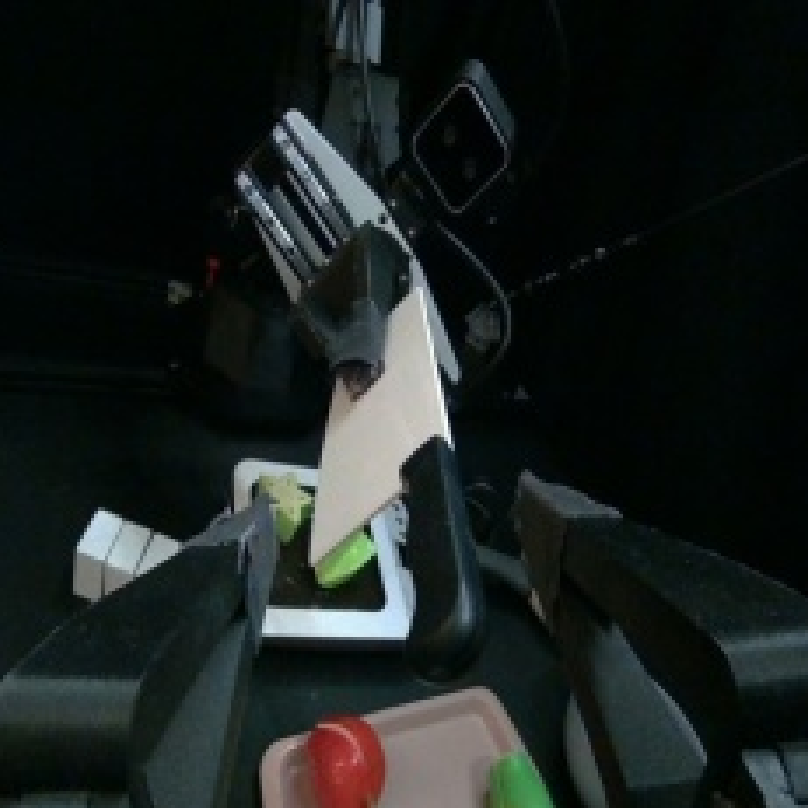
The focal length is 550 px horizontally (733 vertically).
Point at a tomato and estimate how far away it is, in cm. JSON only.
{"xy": [344, 771], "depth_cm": 33.7}
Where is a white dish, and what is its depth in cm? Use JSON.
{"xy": [316, 589], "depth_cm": 42.3}
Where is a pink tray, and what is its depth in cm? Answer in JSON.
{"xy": [410, 743], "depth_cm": 41.3}
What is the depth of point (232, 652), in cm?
11.8
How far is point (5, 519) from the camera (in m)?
0.394
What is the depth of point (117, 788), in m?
0.071
